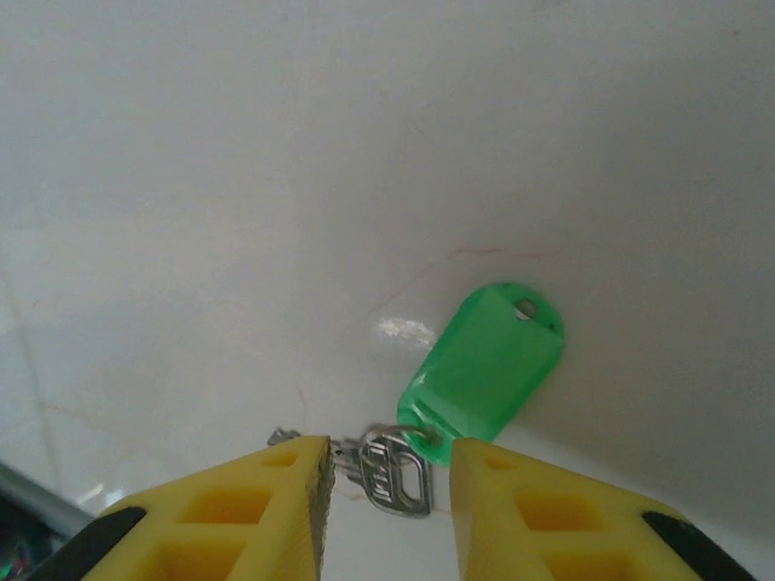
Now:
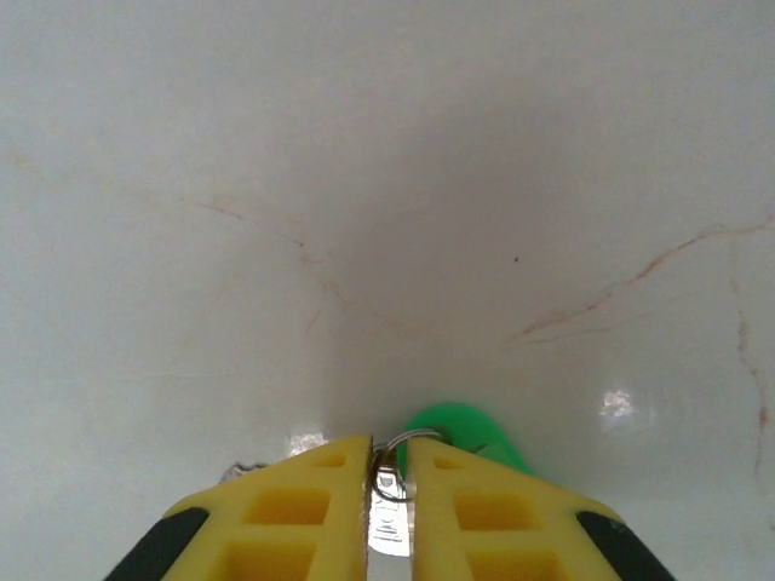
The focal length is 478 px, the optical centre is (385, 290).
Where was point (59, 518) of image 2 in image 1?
[198, 56]
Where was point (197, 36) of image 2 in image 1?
out of view
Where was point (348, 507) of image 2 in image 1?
on the gripper
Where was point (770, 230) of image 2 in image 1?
out of view
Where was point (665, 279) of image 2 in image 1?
out of view
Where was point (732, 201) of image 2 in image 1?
out of view
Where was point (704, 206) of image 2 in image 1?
out of view
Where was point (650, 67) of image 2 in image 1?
out of view
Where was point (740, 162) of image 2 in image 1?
out of view
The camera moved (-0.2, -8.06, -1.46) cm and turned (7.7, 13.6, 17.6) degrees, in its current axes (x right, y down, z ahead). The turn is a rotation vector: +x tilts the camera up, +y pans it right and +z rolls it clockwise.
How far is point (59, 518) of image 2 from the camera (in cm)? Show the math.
Match in image 1: (198, 56)
Lens distortion: small
Without the rotation = (198, 56) rotated by (-7.7, -13.6, -17.6) degrees = (4, 193)
Shift in y = 193 - 518 = -325 px
Pixels from centre = 193 - 290 = -97 px
Depth = (focal length · move down - pixels from centre · move ahead) / shift = (478 · (-8.06) - (-97) · (-1.46)) / (-325) = (-3852.68 - 141.62) / (-325) = -3994.3 / (-325) = 12.3 cm
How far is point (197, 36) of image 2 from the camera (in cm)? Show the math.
Match in image 1: out of view, so can't triangulate
Depth ≈ 8.5 cm
